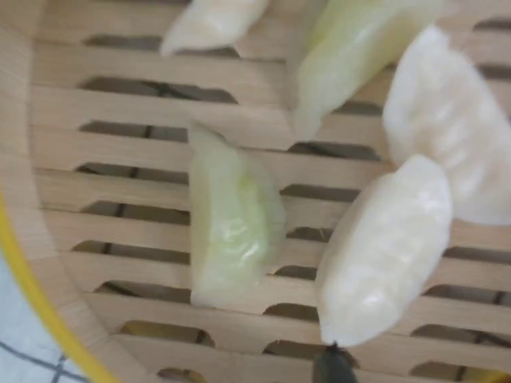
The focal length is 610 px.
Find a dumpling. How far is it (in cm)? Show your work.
Location: (447, 123)
Endpoints: (400, 62), (506, 224)
Span in pixels = sqrt((506 - 400)^2 + (224 - 62)^2) = 194 px
Real span: about 6.0 cm
Depth = focal length * real span / span in pixels = 610 * 6.0 / 194 = 18.9 cm
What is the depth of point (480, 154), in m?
0.187
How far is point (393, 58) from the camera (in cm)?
18.6
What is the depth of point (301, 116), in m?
0.202
